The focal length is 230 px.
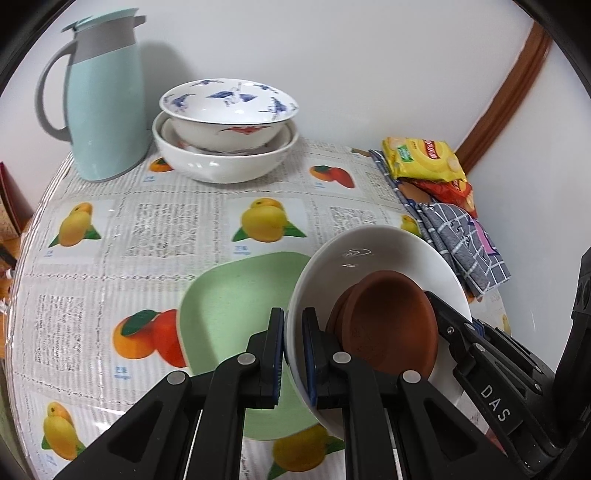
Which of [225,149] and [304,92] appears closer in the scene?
[225,149]

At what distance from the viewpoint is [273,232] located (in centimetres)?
25.4

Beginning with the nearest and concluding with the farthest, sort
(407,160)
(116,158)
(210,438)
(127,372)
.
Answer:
(210,438), (127,372), (116,158), (407,160)

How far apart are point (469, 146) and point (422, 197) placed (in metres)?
0.34

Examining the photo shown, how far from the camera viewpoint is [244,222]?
249 mm

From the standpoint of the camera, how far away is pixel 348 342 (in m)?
0.09

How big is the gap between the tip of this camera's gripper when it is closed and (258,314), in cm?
7.0

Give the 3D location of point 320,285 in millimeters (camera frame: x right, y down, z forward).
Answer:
(15, 15, 117)

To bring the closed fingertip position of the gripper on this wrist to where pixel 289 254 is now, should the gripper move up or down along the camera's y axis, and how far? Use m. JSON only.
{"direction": "up", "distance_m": 0.037}

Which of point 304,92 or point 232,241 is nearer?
point 232,241

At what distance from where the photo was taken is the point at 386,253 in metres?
0.14

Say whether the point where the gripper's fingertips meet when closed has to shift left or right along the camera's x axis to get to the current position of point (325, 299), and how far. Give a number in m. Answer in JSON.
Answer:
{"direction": "right", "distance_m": 0.018}

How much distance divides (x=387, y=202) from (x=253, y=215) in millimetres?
249

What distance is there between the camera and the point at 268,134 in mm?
233

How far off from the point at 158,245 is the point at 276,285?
13.0cm

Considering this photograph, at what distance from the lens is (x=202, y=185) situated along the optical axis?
267 mm

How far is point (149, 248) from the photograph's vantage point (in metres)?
0.20

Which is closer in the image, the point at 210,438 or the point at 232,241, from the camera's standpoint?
the point at 210,438

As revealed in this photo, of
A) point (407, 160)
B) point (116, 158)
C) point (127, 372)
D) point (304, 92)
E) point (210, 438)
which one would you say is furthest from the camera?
point (407, 160)

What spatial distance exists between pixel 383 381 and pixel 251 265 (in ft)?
0.48

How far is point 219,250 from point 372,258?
15.2 centimetres

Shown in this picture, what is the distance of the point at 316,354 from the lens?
8.0 centimetres

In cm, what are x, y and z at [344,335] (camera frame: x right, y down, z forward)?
(2.3, 3.4, 9.5)

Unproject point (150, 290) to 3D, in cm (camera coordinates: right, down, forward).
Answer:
(-13.3, 3.2, 18.3)

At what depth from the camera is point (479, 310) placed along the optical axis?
31.2cm

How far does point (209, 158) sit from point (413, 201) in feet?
1.18

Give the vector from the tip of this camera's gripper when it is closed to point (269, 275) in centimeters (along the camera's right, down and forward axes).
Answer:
(-2.0, -1.8, 7.2)
